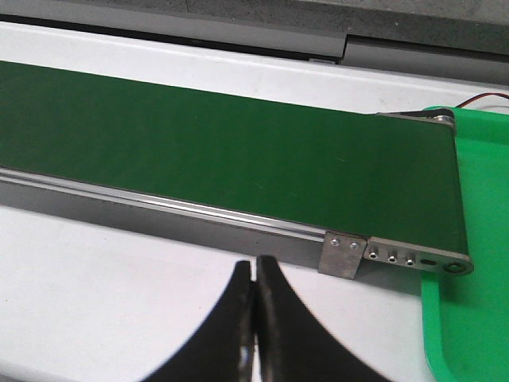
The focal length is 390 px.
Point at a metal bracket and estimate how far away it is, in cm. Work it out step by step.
Location: (343, 248)
Opposite edges: (322, 250), (360, 259)
Size in the image = sqrt((360 - 322)^2 + (259 - 250)^2) = 39 px
Physical size: about 3.2 cm
Depth = focal length * physical size / size in the image = 390 * 3.2 / 39 = 32.0 cm
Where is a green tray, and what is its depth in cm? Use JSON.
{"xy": [465, 309], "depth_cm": 34.1}
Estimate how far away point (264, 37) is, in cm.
57.4
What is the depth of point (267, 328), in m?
0.080
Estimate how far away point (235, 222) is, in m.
0.333
